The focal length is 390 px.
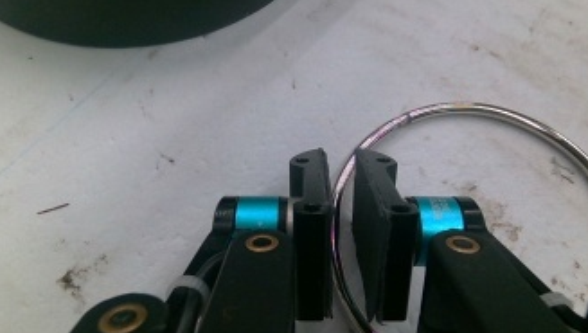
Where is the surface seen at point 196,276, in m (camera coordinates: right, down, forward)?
(-0.018, 0.020, 0.072)

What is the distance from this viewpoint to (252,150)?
0.120 meters

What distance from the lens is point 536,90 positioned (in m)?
0.132

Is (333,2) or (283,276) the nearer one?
(283,276)

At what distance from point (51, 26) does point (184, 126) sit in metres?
0.055

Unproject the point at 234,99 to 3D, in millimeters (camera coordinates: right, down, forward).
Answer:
(-19, -21, 128)

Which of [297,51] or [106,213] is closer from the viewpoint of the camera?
[106,213]

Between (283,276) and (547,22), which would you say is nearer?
(283,276)

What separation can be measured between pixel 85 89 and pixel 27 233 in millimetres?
48

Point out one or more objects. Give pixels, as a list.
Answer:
- silver key ring (498, 234)

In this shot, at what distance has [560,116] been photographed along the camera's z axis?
5.02 inches

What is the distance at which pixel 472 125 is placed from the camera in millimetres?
125

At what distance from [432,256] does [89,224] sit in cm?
9.1

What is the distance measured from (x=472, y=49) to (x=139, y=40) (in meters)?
0.115

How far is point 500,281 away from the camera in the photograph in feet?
0.195

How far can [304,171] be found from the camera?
0.287 ft

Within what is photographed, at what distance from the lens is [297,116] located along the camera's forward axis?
125 mm

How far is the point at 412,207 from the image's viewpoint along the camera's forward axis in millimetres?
74
